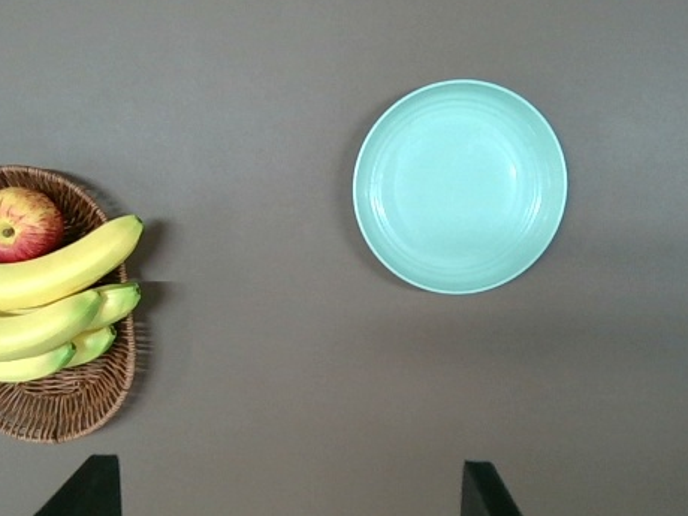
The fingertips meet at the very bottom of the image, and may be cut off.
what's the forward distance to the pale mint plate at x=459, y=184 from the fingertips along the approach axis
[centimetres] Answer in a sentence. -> Along where the gripper points, the separation between its tips and the pale mint plate at x=459, y=184 is 40.8 centimetres.
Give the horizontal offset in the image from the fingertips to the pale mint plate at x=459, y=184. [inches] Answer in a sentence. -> The lateral move that lines the hand up with the pale mint plate at x=459, y=184 is 5.3 inches to the right.
